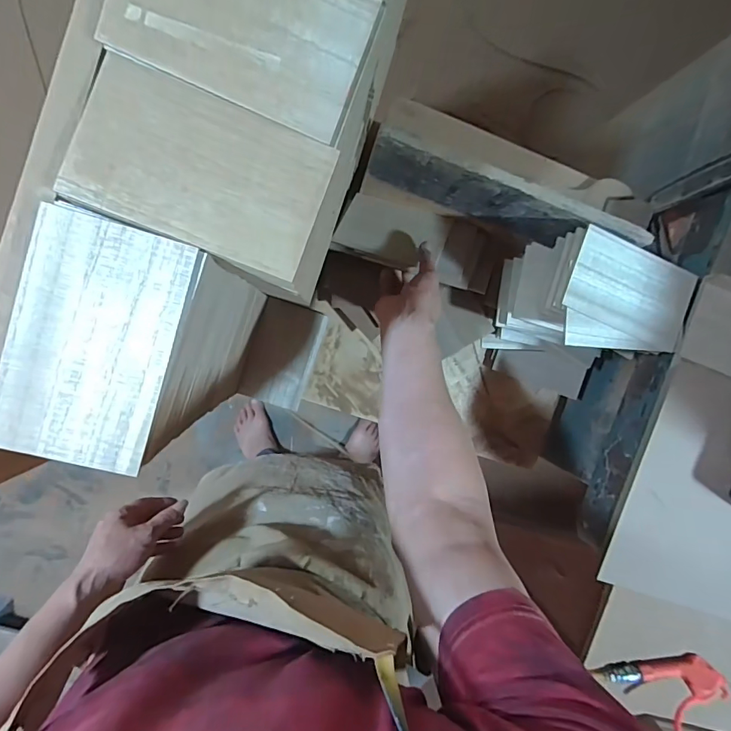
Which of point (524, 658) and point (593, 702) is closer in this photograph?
point (593, 702)

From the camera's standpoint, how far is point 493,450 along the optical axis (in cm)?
75.9

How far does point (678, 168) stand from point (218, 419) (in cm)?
124.5

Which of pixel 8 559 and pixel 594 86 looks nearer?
pixel 594 86

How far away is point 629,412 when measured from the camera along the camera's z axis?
598 millimetres

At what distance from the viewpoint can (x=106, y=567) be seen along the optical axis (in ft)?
1.536

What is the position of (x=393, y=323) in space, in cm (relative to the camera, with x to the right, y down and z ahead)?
(3.3, -5.0, 52.6)

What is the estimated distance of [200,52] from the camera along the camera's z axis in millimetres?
283

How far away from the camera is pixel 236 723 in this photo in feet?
0.676

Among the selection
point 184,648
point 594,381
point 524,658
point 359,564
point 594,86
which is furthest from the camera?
point 594,86

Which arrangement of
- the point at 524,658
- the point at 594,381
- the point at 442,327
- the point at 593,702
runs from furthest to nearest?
the point at 594,381 > the point at 442,327 > the point at 524,658 > the point at 593,702

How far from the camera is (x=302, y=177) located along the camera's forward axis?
0.298 meters

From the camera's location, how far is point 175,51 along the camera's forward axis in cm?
28.2

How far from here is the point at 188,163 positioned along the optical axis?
0.951 feet

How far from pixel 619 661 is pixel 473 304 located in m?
0.631

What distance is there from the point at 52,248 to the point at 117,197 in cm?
5.1

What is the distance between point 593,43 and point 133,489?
1737 millimetres

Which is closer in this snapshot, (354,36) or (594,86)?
(354,36)

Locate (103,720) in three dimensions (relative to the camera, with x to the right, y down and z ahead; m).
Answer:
(-0.130, 0.176, 0.217)

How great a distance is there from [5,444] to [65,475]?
1.236m

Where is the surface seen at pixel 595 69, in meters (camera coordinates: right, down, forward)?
(0.574, -0.738, 1.091)

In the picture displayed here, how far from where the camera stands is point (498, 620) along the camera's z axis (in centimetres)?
25.9

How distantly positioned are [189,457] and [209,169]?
118.3cm
